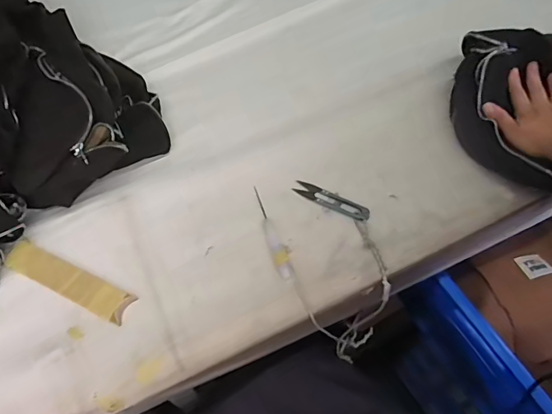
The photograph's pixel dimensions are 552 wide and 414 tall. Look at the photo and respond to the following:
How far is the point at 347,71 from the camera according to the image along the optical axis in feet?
2.318

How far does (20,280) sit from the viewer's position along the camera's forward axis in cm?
51.1

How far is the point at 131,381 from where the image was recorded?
1.502ft

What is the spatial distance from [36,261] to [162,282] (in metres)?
0.163

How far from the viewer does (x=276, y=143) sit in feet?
2.082

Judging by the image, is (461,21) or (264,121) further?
(461,21)

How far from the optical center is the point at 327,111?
66.4 centimetres

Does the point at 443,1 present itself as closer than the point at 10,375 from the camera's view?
No

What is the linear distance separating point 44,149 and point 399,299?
0.645 meters

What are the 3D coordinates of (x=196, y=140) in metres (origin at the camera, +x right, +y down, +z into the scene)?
(-0.119, -0.098, 0.642)

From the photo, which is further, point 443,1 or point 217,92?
point 443,1

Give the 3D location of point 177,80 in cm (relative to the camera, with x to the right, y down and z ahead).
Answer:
(-15.8, -20.1, 68.6)

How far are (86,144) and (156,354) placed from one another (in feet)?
0.878

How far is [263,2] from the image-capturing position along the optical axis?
823mm

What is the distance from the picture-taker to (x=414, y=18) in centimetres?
128.5

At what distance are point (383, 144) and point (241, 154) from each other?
7.94 inches

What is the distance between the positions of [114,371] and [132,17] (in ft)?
3.270

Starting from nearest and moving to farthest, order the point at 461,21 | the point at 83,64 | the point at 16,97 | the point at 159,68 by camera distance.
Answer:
the point at 16,97 → the point at 83,64 → the point at 159,68 → the point at 461,21

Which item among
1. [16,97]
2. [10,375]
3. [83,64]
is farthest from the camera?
[83,64]

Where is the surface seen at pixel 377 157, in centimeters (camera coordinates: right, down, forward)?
(14.1, -7.0, 62.1)

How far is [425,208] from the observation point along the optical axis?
0.576 metres

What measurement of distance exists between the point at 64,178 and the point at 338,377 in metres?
0.437

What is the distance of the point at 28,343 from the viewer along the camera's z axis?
465 mm
